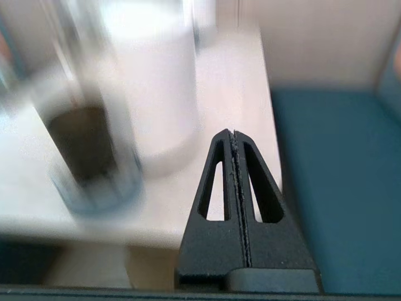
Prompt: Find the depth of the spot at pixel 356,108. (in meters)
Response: Around 1.052 meters.

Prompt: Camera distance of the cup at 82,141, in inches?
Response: Around 12.7 inches.

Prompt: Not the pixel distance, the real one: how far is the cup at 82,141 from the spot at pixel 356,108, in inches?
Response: Around 41.9 inches.

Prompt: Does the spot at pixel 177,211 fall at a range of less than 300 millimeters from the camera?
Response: Nope.

